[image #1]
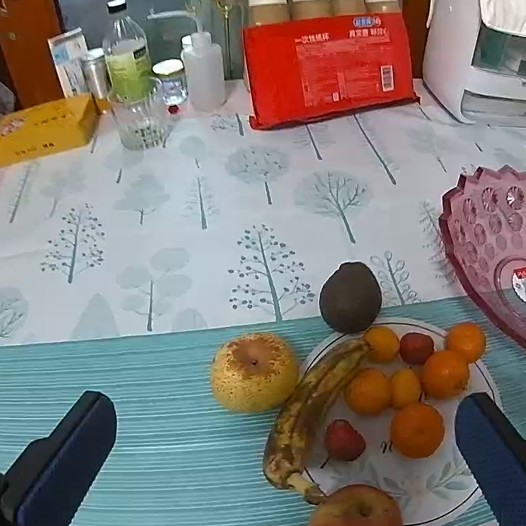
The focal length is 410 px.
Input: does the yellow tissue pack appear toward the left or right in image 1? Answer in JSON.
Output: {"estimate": "left"}
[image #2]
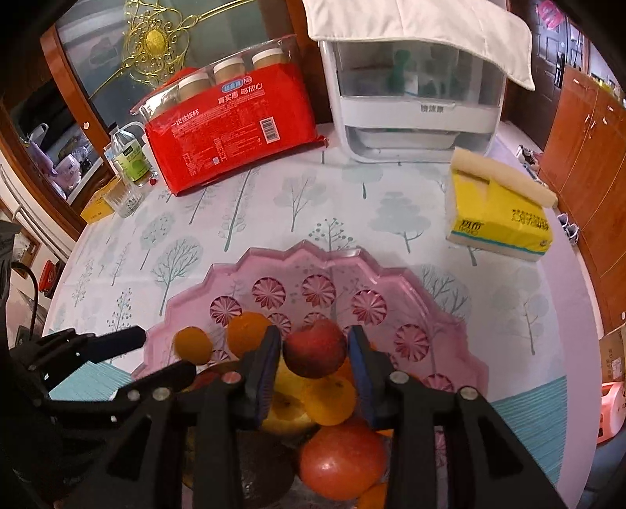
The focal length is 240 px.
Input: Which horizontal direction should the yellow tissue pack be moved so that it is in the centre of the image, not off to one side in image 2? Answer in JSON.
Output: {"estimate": "left"}
